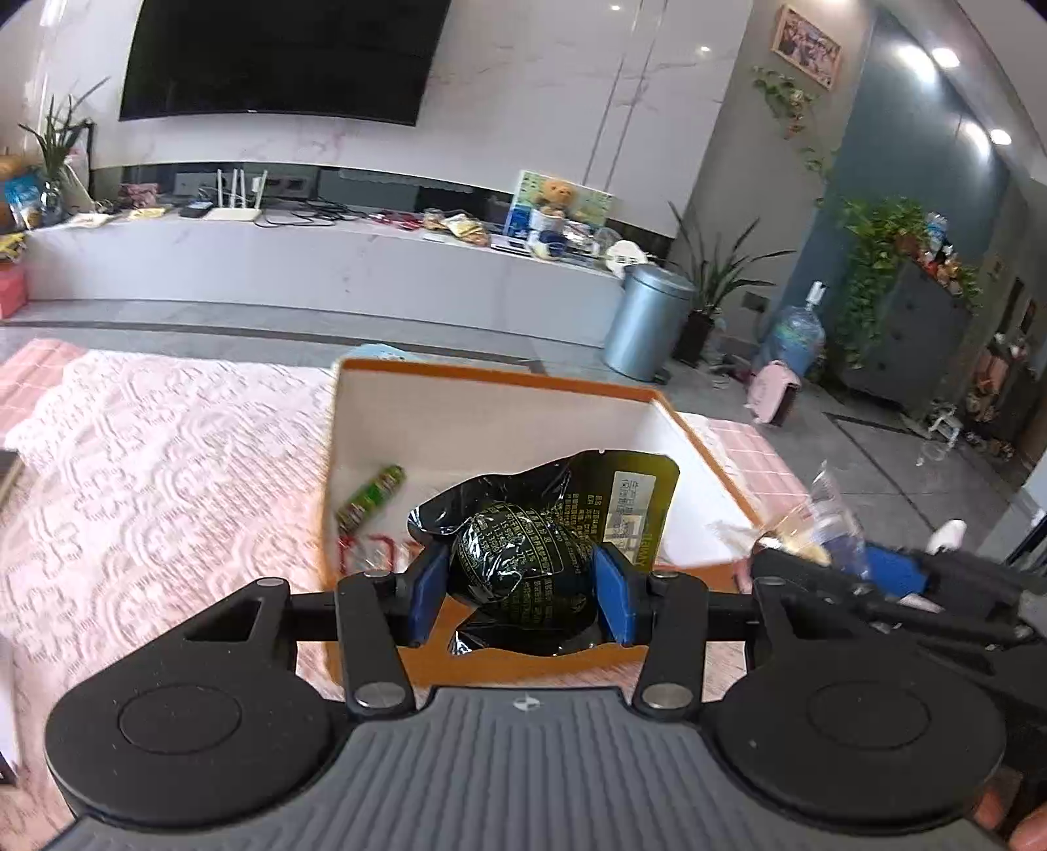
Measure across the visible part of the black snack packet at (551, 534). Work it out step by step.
Actual size ~ 5.8 cm
Edge pixels: (536, 468), (579, 650)
Apparent size = sqrt((579 - 536)**2 + (650 - 468)**2) = 187 px
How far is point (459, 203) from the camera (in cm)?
170.9
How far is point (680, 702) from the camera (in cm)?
5.8
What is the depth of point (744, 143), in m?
1.678
